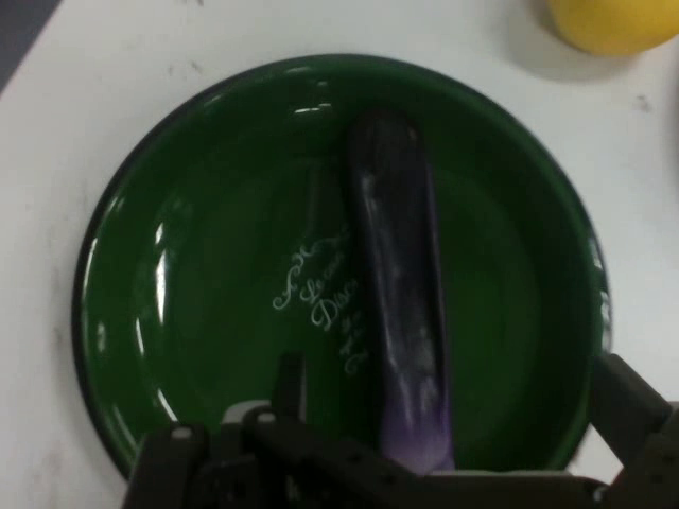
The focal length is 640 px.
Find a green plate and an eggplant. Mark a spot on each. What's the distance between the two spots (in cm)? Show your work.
Green plate: at (192, 266), depth ~ 30.2 cm
Eggplant: at (398, 275), depth ~ 27.1 cm
Gap across the image ~ 9.4 cm
Depth gap = 30.2 - 27.1 = 3.1 cm
Distance = sqrt(gap across the image**2 + depth gap**2) = sqrt(9.4**2 + 3.1**2) = 9.9 cm
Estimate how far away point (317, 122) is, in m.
0.32
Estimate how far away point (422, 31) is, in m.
0.34
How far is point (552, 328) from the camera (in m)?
0.28
